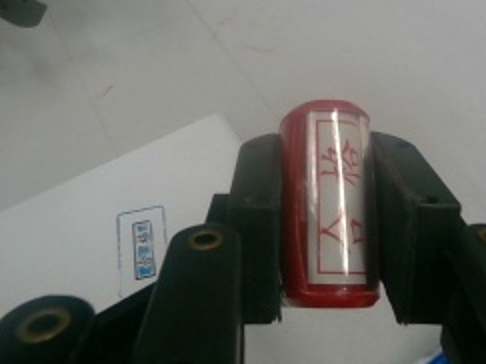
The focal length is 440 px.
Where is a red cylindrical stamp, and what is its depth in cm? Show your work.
Location: (329, 269)
Endpoints: (327, 100), (330, 306)
Span in pixels = sqrt((330 - 327)^2 + (306 - 100)^2) = 206 px
Real span: about 4.2 cm
Distance from the camera = focal length * real span / span in pixels = 440 * 4.2 / 206 = 9.0 cm
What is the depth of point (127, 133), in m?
0.255
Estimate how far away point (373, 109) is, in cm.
26.5
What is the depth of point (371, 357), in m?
0.188
